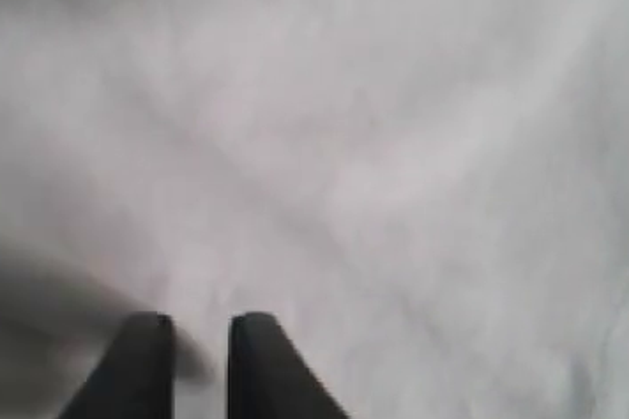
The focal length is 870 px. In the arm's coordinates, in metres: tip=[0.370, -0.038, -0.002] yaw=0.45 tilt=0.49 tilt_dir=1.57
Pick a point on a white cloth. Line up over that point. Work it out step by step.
White cloth: at (366, 45)
Going straight down, the gripper lands at: (157, 340)
Error right in the image ≈ 0.040 m
Error up in the image ≈ 0.052 m
Image right, in the arm's axes = (cos(yaw), sin(yaw)) = (cos(0.45), sin(0.45)) = (0.900, 0.435)
Image up, in the arm's axes = (-sin(yaw), cos(yaw)) = (-0.435, 0.900)
Move = error right × image right + error up × image up = 0.040 × (0.900, 0.435) + 0.052 × (-0.435, 0.900) = (0.013, 0.064) m
Target = tip + move = (0.370, -0.038) + (0.013, 0.064) = (0.383, 0.026) m
Length of the move = √(0.013² + 0.064²) = 0.065 m
Already lined up (within 0.02 m)? 0.065 ≥ 0.02, so no
